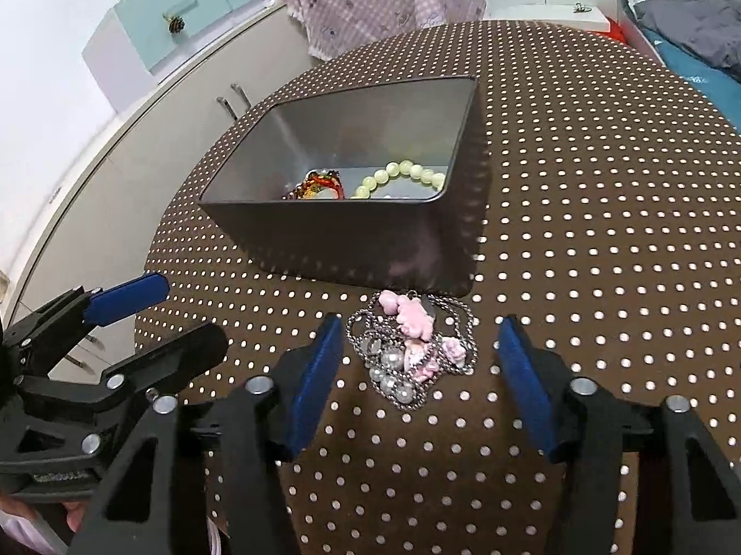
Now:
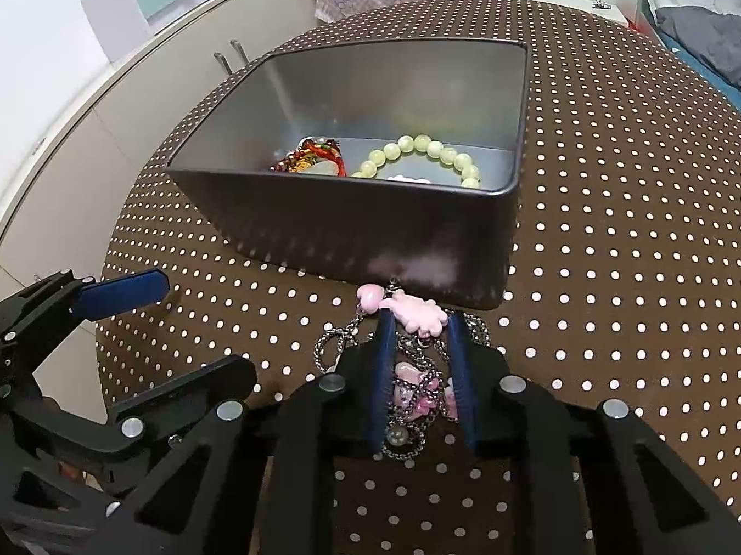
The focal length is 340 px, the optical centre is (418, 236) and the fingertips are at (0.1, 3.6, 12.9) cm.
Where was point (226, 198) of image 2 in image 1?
[249, 225]
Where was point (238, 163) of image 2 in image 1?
[255, 195]
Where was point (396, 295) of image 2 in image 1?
[386, 292]
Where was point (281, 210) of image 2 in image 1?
[292, 230]
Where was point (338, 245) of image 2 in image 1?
[340, 256]
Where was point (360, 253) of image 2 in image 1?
[357, 260]
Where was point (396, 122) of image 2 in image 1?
[384, 152]
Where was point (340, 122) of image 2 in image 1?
[338, 155]
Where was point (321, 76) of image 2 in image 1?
[319, 119]
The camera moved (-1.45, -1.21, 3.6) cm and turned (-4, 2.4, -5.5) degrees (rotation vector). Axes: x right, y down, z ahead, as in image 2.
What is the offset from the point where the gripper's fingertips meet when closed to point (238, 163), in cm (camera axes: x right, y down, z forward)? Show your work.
In image 1: (255, 195)
Lens distortion: too large to triangulate
Depth ~ 16.0 cm
Right of the camera ~ -9.6 cm
Down from the camera ~ -3.9 cm
Offset = (right, down, depth) - fingertips = (-9.6, -3.9, 16.0) - (0.1, 3.6, 12.9) = (-9.7, -7.5, 3.1) cm
Between the fingers? no
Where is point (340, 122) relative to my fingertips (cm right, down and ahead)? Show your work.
In image 1: (338, 155)
Lens distortion: too large to triangulate
Depth ~ 19.2 cm
Right of the camera ~ -4.7 cm
Down from the camera ~ -6.9 cm
Offset = (right, down, depth) - fingertips = (-4.7, -6.9, 19.2) - (0.1, 3.6, 12.9) = (-4.8, -10.5, 6.3) cm
Between the fingers? no
